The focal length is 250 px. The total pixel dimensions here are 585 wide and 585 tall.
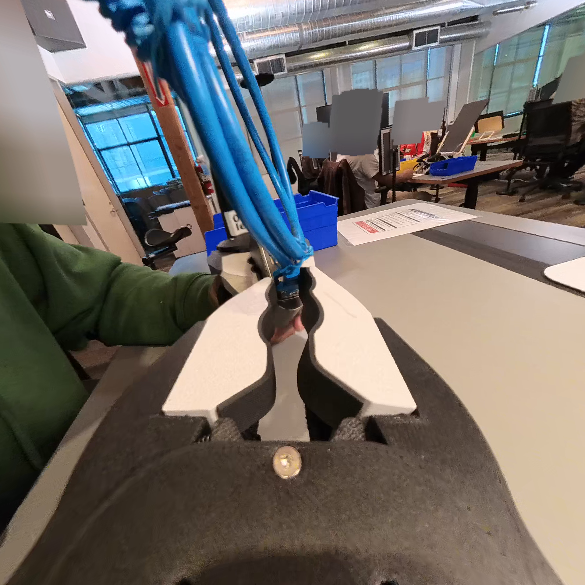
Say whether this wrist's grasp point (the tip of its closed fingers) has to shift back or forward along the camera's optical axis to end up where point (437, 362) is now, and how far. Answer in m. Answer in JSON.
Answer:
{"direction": "forward", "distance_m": 0.091}

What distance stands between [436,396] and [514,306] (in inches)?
11.93

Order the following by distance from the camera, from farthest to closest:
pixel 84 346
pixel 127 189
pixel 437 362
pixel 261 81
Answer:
pixel 127 189, pixel 261 81, pixel 84 346, pixel 437 362

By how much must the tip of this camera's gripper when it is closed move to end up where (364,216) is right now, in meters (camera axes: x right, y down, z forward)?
(0.210, -0.212, 0.572)

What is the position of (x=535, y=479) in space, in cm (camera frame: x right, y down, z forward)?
(14.7, 11.3, 14.8)

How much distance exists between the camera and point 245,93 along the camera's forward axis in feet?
9.197

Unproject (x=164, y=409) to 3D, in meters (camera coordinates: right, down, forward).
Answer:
(-0.033, 0.030, 0.064)

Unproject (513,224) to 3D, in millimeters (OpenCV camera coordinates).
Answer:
(424, -131, 470)

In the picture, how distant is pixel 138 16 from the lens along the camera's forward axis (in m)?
0.065

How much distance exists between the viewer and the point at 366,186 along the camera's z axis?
2.079m

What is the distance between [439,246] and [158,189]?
5.402 m

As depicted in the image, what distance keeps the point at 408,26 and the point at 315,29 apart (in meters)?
1.857

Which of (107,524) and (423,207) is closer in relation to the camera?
(107,524)

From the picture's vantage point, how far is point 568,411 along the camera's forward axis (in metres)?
0.177

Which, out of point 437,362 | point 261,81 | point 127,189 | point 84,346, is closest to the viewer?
point 437,362

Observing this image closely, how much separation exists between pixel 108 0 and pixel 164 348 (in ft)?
1.157

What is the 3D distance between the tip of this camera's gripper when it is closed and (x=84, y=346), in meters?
0.405

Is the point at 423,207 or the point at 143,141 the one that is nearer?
the point at 423,207

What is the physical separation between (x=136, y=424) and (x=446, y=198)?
15.498 ft

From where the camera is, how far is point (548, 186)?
319.5 cm

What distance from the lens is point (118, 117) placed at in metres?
4.304

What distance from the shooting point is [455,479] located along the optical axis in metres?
0.051

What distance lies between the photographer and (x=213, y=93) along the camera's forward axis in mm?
72

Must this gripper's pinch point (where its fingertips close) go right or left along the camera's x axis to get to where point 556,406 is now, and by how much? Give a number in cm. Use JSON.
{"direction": "right", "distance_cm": 19.6}

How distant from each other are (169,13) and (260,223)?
0.059 meters

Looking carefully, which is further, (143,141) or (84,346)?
(143,141)

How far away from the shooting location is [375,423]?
6.1 centimetres
